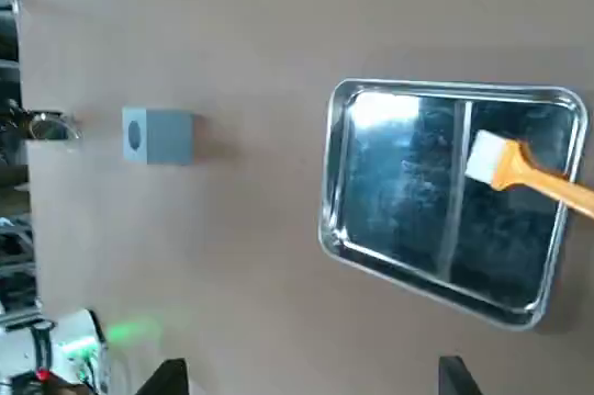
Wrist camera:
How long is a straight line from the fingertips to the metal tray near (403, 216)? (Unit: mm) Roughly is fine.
313
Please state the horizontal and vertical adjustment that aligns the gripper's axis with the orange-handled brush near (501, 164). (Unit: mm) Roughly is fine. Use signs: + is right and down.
149, -69
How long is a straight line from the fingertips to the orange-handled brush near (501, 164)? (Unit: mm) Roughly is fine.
281
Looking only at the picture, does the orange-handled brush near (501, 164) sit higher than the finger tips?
yes
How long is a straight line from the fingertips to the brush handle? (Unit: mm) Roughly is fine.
249
